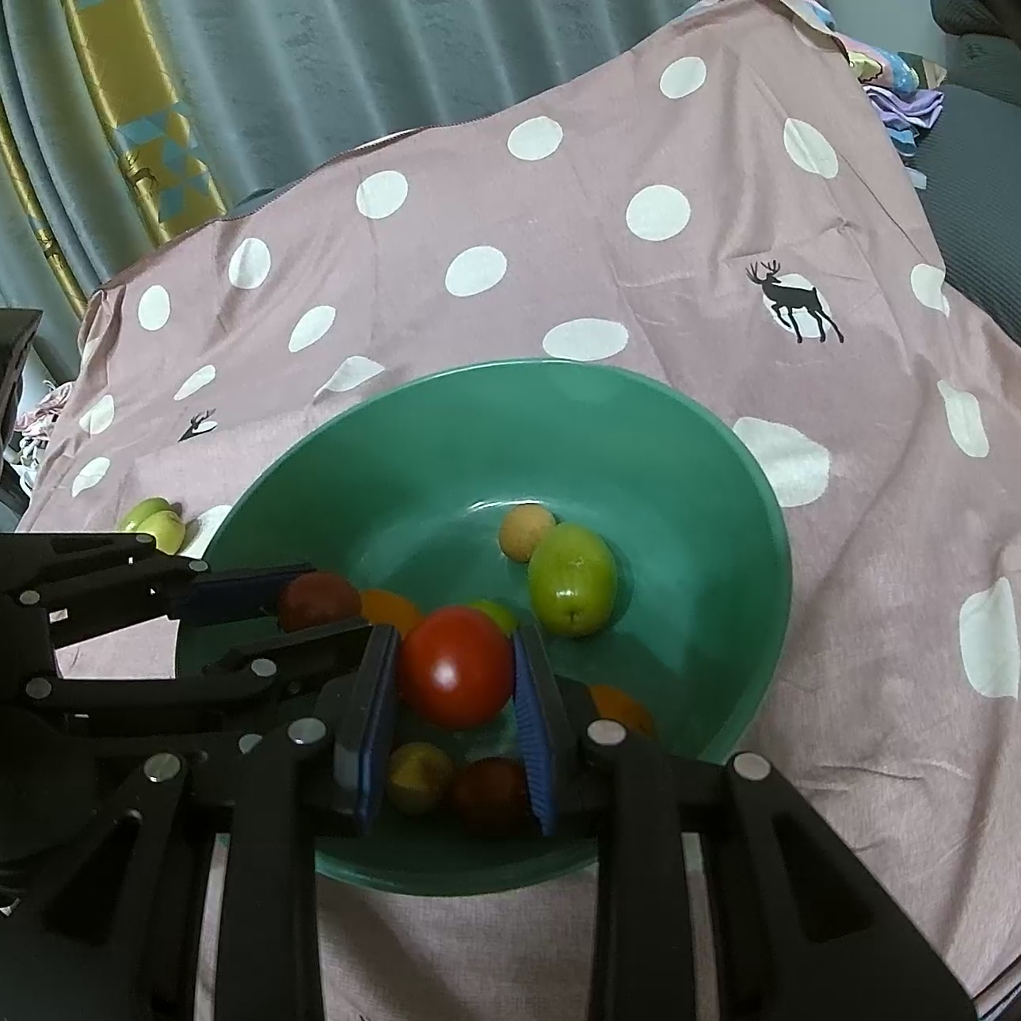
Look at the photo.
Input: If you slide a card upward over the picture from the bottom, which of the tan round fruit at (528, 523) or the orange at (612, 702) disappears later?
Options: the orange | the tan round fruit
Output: the tan round fruit
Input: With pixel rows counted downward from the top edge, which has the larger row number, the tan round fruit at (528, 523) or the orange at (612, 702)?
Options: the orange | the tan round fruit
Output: the orange
